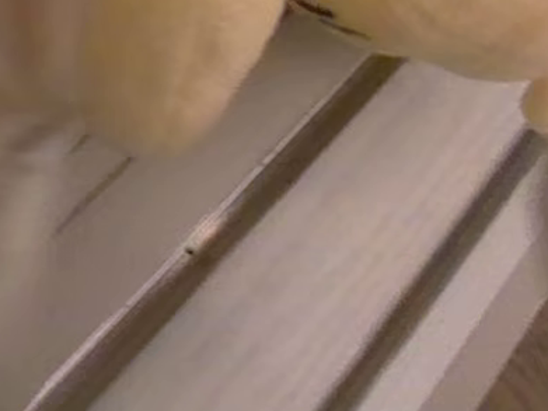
The actual distance between point (105, 16) and point (156, 352) is close to 2.3 inches.
Seen from the camera, point (208, 376) lies at a depth of 6.2 inches.
Between point (105, 16) and point (372, 135), the more distant from the lens is point (372, 135).
Taking depth into account, point (208, 376) and point (372, 135) are 2.4 inches apart.
